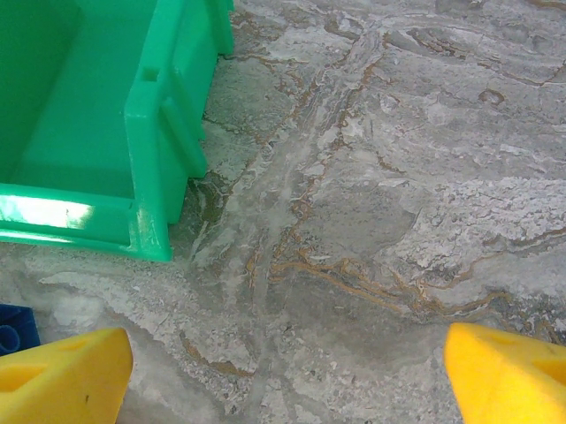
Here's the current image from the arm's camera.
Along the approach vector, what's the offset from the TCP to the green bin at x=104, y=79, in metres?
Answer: 0.165 m more.
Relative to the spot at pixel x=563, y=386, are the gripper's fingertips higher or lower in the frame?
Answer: The gripper's fingertips are higher in the frame.
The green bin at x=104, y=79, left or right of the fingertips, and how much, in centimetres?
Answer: That's 11.5 cm to the left.
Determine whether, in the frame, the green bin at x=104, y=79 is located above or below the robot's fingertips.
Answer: In the frame, the green bin at x=104, y=79 is above the robot's fingertips.
